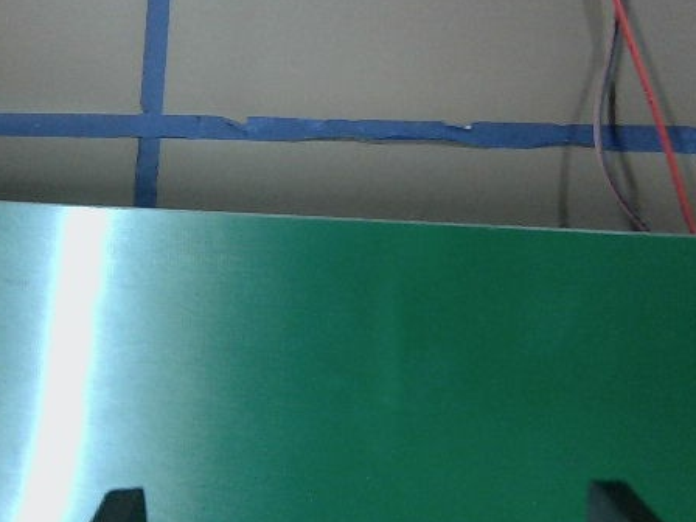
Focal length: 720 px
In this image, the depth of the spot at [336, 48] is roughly 29 cm.
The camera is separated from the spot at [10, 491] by 22 cm.
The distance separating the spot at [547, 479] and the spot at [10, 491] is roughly 16 cm.
